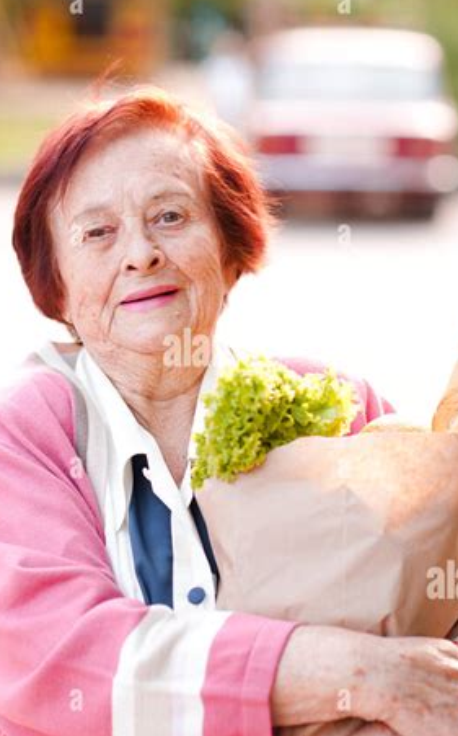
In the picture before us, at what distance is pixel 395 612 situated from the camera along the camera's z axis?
2.04m

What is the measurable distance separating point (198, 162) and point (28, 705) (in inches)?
28.7

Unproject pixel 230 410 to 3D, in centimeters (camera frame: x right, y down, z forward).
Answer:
(0, 5, 211)

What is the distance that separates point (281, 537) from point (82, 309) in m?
0.47

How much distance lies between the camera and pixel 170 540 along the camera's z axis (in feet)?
7.33

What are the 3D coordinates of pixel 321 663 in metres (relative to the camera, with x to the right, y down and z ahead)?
(0.10, 0.33, 2.01)

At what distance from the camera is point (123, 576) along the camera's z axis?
2199mm

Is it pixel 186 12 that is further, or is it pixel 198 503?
pixel 186 12

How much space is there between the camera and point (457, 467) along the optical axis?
205 cm

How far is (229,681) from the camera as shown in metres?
2.04

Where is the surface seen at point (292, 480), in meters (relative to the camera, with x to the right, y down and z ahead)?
(0.07, 0.13, 2.06)

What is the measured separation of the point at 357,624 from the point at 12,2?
3866 cm

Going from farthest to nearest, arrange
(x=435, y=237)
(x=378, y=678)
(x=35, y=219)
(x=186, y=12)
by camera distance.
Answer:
(x=186, y=12) > (x=435, y=237) > (x=35, y=219) > (x=378, y=678)

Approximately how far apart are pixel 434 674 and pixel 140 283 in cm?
62

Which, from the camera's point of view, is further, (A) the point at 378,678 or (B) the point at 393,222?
(B) the point at 393,222

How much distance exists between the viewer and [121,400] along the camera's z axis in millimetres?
2309

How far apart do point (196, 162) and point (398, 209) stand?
14990 millimetres

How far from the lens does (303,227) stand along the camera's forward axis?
54.7 feet

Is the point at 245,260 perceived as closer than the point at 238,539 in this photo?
No

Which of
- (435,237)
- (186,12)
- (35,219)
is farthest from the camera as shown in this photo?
(186,12)

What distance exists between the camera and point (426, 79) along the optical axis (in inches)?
700

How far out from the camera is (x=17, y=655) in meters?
2.11

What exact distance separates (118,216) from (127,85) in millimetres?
245
